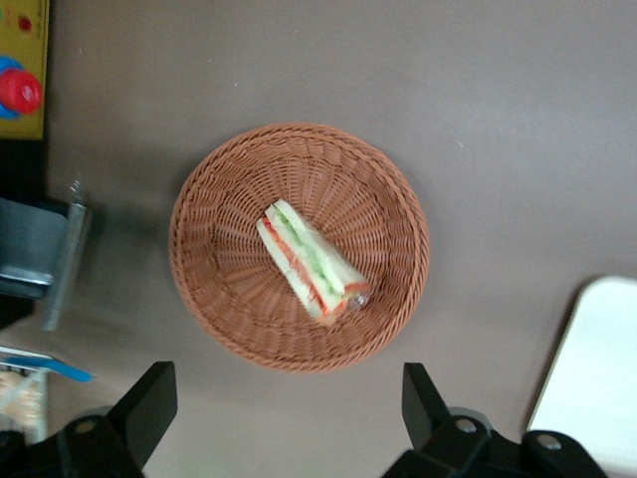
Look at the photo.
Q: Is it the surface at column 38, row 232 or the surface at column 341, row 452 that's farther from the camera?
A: the surface at column 341, row 452
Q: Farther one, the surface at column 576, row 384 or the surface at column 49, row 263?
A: the surface at column 576, row 384
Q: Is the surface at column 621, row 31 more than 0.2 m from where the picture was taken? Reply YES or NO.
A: YES
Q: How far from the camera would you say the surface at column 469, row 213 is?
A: about 0.46 m
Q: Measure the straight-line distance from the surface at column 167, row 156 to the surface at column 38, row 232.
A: about 0.16 m
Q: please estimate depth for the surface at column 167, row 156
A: about 0.47 m
